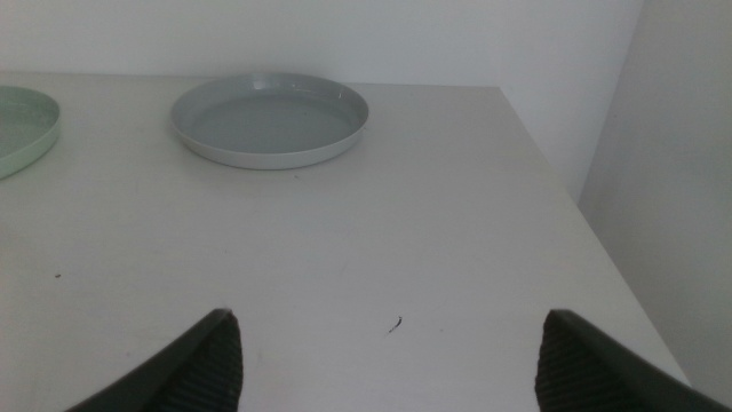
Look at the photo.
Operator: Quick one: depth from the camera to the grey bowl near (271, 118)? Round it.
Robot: Estimated at 0.53 m.
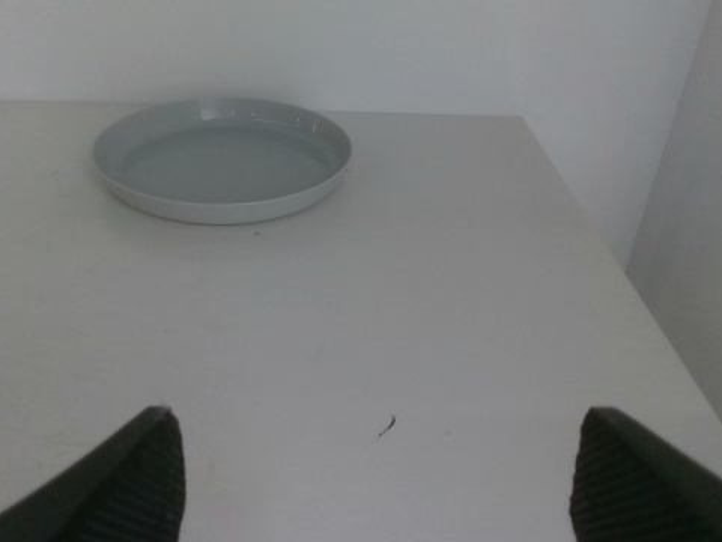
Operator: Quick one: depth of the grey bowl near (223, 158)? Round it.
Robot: Estimated at 0.52 m.
